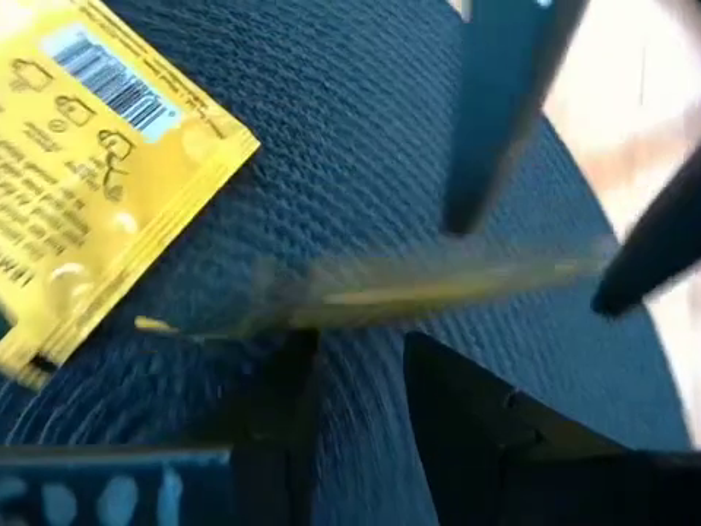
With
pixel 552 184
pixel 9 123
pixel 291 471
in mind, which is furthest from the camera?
pixel 552 184

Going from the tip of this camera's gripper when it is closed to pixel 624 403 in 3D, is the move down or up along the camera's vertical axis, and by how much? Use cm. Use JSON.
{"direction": "down", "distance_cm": 3.0}

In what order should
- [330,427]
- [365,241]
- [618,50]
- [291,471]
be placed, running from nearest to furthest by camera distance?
[291,471], [330,427], [365,241], [618,50]

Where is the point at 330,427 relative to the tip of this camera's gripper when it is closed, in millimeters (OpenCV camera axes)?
(-9, 18, 1)

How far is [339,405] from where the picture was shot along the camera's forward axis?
113 mm

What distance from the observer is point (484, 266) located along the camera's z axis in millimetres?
155

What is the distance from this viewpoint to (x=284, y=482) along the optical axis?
5.6 cm

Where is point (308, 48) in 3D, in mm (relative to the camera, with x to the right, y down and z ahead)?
(-13, -65, 143)

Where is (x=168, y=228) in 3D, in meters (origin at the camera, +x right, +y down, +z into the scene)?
(-0.040, -0.007, 0.101)

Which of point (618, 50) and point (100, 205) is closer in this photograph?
point (100, 205)

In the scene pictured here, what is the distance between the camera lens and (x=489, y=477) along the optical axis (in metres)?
0.066

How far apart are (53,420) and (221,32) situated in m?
0.104

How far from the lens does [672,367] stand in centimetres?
19.7

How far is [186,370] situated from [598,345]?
0.481ft

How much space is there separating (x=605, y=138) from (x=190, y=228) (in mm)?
203

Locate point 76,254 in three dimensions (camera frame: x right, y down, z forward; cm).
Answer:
(-5.4, -0.2, 9.1)

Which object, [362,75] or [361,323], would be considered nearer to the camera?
[361,323]

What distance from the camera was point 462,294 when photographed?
14.6 centimetres

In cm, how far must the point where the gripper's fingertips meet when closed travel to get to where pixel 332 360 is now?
1.1

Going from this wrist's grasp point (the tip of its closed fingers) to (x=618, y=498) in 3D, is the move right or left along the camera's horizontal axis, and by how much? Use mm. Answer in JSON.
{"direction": "right", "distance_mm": 20}

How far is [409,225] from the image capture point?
143 millimetres

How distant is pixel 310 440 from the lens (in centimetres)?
8.2

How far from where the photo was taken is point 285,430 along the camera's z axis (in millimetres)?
62

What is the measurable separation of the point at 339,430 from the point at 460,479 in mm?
42

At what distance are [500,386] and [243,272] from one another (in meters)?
0.062

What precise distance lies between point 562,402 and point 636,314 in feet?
0.210

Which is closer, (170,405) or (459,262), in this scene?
(170,405)
